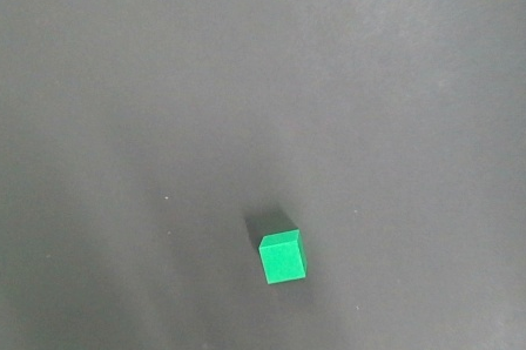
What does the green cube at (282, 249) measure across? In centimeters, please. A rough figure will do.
4

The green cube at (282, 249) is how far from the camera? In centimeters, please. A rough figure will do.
40

